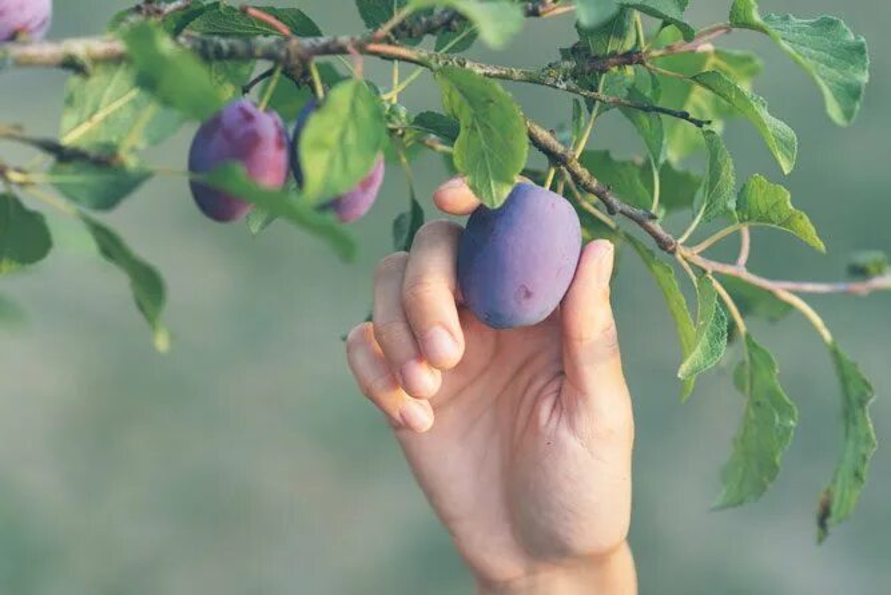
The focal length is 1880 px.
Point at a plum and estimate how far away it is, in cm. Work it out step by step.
Location: (518, 257)
Endpoints: (486, 324), (551, 191)
Apparent span = √((551 - 486)² + (324 - 191)²) = 148 px
Physical span ≈ 4.9 cm
Depth = focal length × physical span / apparent span = 1880 × 4.9 / 148 = 62.2 cm
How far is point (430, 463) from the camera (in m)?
0.807
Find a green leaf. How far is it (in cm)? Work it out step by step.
Location: (851, 445)
Endpoints: (824, 538), (858, 367)
Apparent span = √((858 - 824)² + (538 - 367)²) = 174 px
Physical span ≈ 6.2 cm
Depth = focal length × physical span / apparent span = 1880 × 6.2 / 174 = 67.0 cm
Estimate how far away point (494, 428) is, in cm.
81.7
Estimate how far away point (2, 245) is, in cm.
55.2
